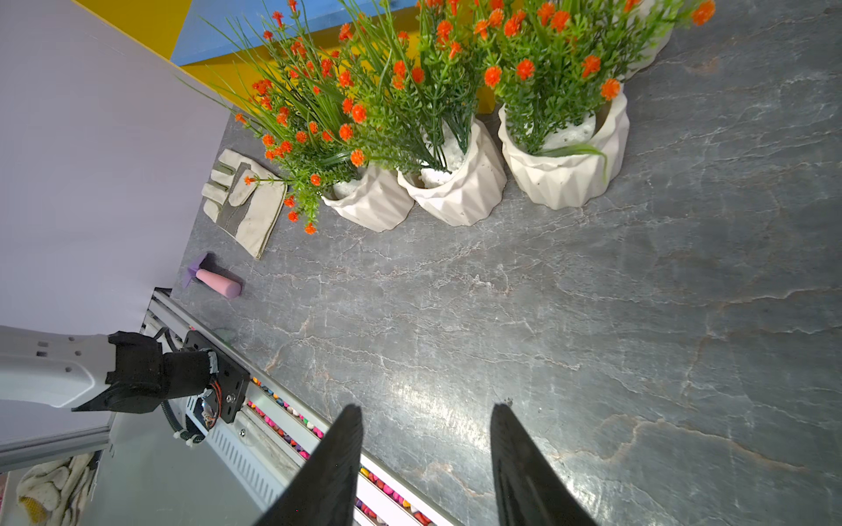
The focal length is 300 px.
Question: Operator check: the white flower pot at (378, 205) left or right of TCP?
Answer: left

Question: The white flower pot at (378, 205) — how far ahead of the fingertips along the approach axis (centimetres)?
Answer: 23.6 centimeters

